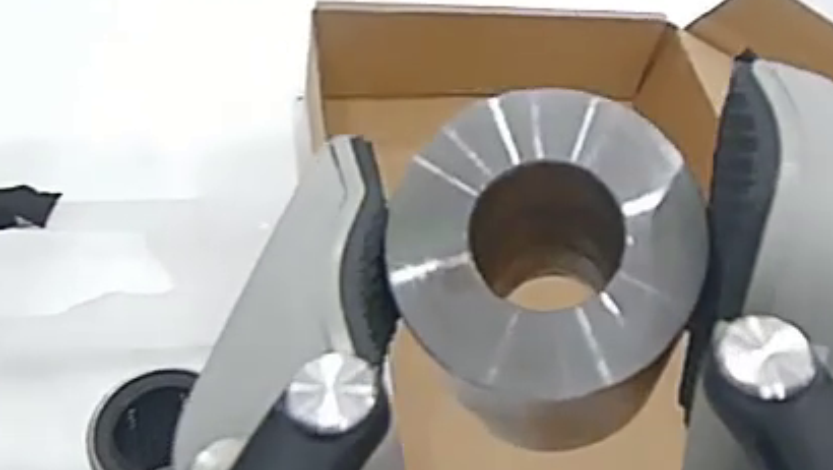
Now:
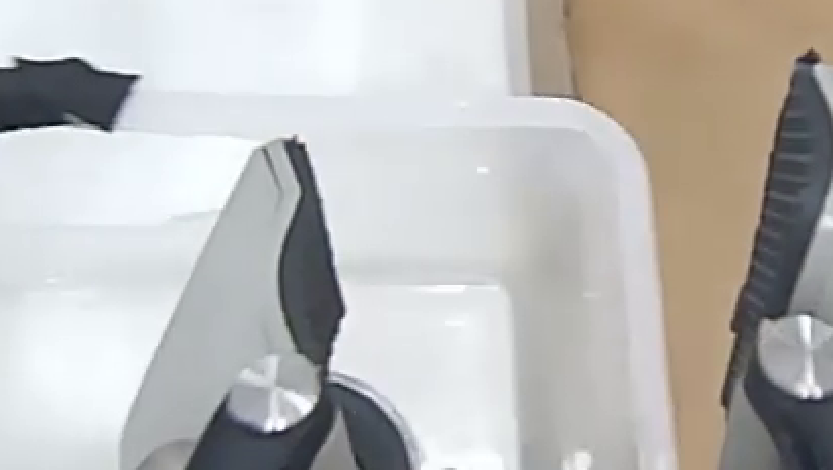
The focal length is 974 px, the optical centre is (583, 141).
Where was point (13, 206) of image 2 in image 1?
out of view
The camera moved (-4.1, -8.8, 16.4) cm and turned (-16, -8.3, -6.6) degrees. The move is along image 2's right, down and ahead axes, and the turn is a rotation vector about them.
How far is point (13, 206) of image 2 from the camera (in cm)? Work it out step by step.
Same point in image 1: out of view, so can't triangulate
Estimated depth ≈ 23.7 cm
